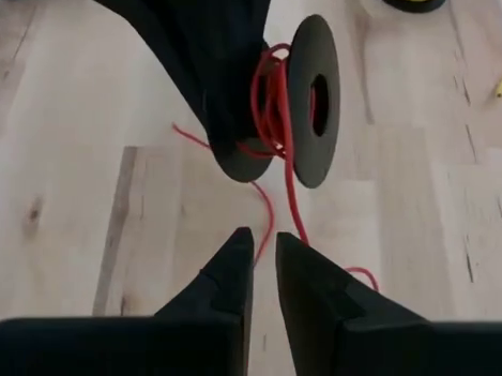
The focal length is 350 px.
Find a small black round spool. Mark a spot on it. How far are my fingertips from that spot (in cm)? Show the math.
Where the fingertips would meet: pixel (266, 244), depth ≈ 10.9 cm
Small black round spool: pixel (313, 59), depth ≈ 12.9 cm
Forward = object depth − fingertip depth = 12.9 − 10.9 = 2.0 cm
Right of the fingertips ≈ 2.0 cm
Down from the fingertips ≈ -6.6 cm
Total distance = √(forward² + right² + down²) = √(2.0² + 2.0² + (-6.6)²) = 7.2 cm
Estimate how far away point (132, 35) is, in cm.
28.3
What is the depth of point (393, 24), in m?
0.295
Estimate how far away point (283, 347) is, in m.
0.199
